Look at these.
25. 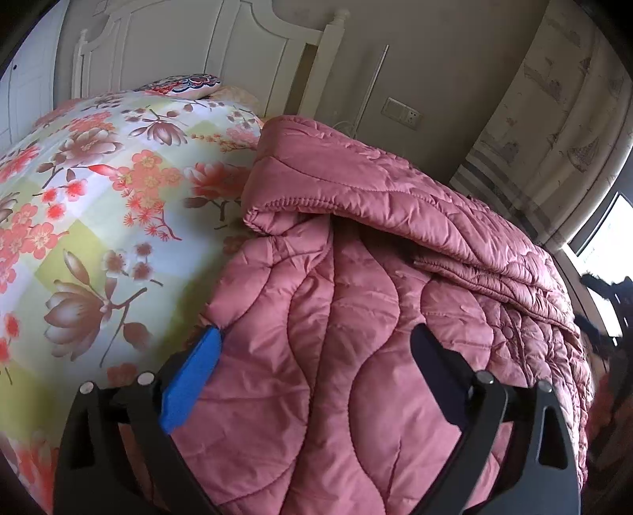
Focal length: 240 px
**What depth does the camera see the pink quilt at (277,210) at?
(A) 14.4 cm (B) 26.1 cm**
A

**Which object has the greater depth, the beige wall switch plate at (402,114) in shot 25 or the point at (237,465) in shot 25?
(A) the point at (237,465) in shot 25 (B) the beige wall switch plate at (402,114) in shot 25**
B

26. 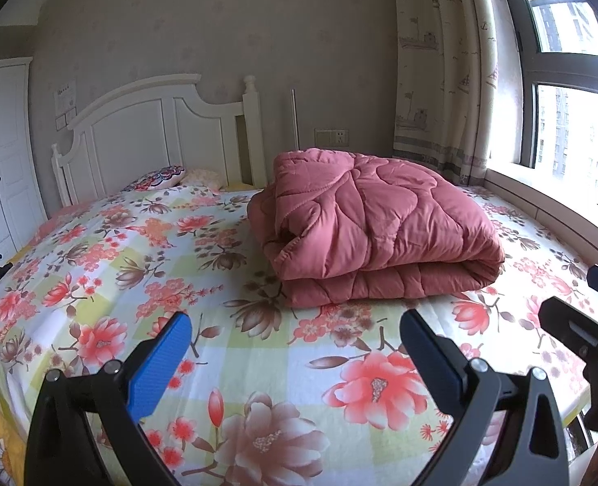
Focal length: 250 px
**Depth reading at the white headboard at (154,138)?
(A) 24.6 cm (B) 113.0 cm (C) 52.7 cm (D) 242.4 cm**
B

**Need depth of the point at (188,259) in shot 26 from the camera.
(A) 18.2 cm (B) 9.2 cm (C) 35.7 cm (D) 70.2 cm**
C

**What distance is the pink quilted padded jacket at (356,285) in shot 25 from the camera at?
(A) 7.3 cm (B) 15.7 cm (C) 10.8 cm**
B

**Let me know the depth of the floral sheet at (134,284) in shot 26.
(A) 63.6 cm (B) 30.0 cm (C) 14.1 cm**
B

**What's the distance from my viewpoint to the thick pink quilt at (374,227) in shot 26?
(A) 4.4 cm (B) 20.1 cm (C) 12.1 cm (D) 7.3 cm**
B

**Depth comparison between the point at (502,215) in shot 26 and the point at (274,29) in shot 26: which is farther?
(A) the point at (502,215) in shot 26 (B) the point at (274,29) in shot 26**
B

